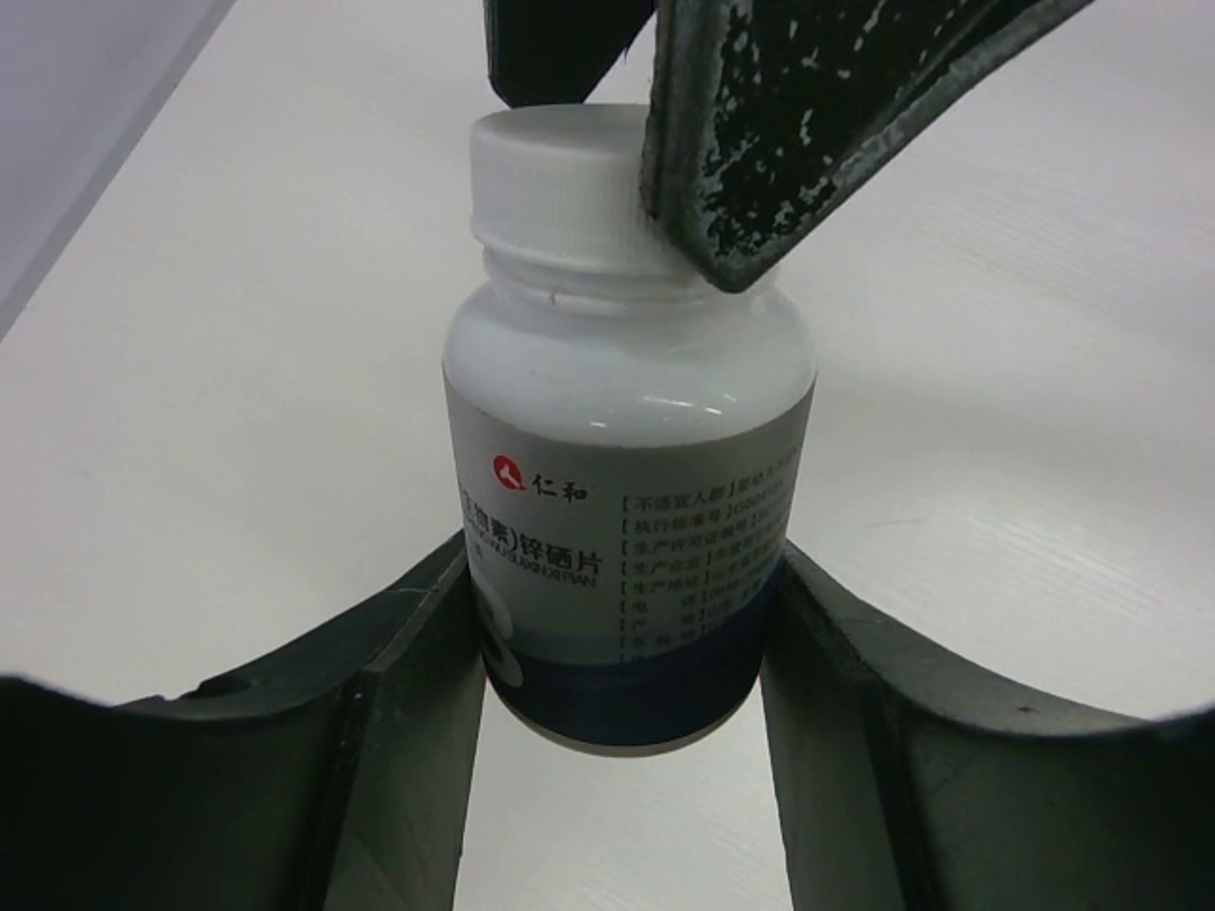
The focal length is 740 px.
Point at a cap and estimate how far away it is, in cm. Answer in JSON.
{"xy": [559, 166], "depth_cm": 7.3}
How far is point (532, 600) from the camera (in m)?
0.098
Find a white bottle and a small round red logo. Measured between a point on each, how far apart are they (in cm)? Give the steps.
White bottle: at (631, 399), depth ~ 8.0 cm
Small round red logo: at (507, 473), depth ~ 8.8 cm
Offset in the image plane ~ 1.7 cm
Depth offset = 8.8 - 8.0 = 0.8 cm
Straight-line distance = sqrt(offset in the image plane**2 + depth offset**2) = sqrt(1.7**2 + 0.8**2) = 1.9 cm
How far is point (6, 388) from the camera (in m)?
0.457
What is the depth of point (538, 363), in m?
0.082
